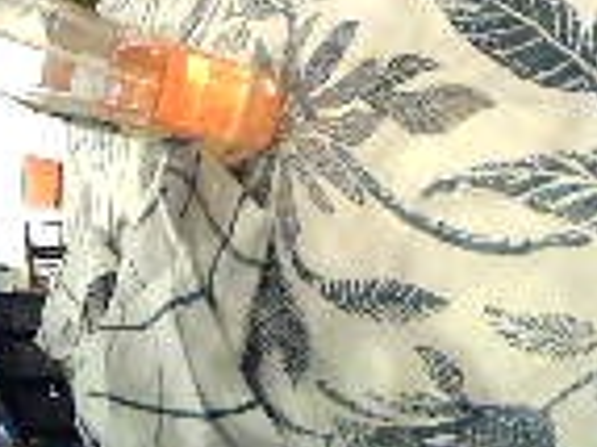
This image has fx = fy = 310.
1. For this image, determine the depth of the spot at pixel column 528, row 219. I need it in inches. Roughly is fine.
Approximately 3 inches
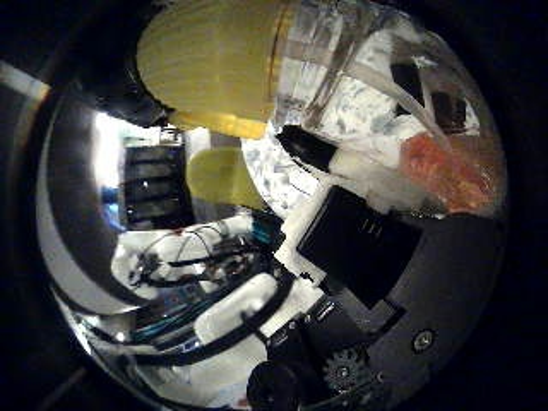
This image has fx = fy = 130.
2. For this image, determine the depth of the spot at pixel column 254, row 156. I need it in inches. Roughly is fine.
Approximately 20 inches
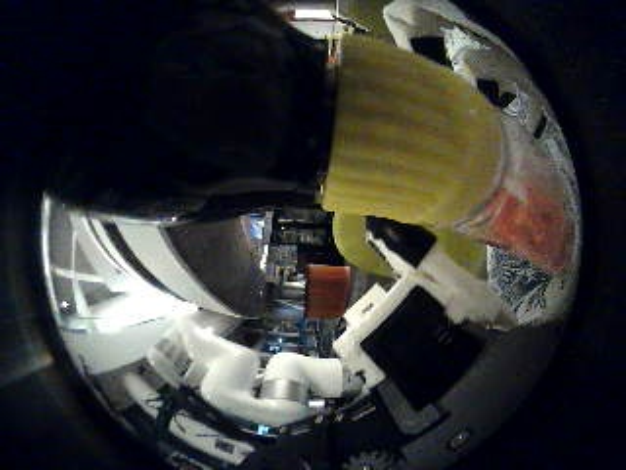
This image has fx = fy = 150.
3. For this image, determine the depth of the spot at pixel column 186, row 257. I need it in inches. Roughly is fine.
Approximately 62 inches
